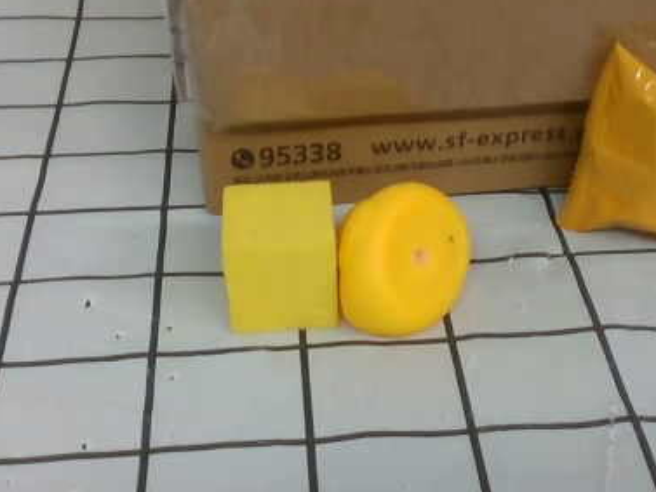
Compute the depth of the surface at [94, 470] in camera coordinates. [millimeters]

Roughly 299 millimeters

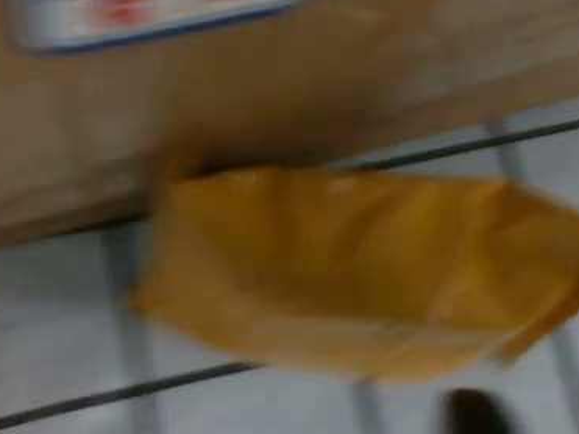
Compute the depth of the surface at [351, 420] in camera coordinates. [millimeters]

Roughly 210 millimeters

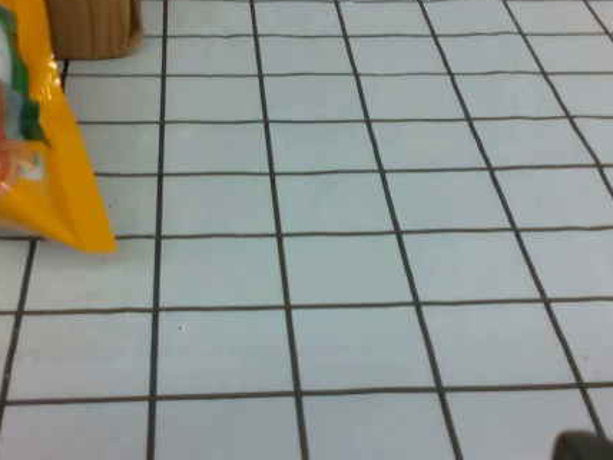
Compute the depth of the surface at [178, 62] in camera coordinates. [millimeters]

Roughly 437 millimeters

